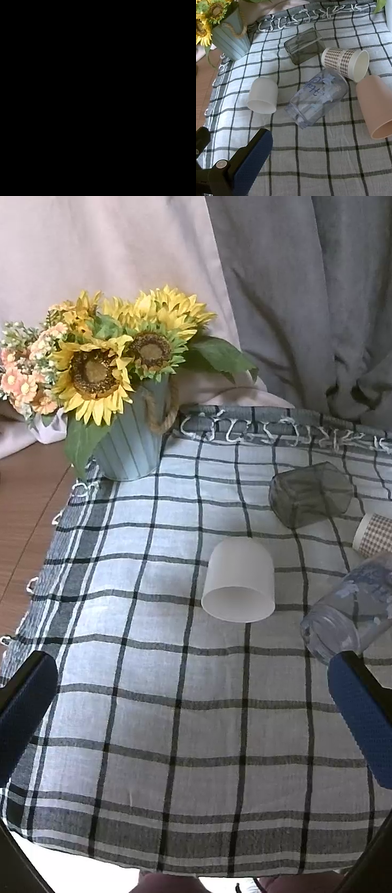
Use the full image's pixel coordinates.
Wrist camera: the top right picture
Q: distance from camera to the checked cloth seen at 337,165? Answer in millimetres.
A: Maybe 271 mm.
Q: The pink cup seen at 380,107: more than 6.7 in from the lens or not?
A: Yes
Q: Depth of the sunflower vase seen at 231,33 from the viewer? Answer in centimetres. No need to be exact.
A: 45 cm from the camera.
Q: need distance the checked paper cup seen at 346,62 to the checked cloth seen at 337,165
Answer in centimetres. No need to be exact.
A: roughly 20 cm
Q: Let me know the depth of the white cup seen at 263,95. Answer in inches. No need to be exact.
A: 13 in or so.
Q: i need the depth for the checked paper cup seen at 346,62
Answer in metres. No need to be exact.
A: About 0.31 m from the camera.
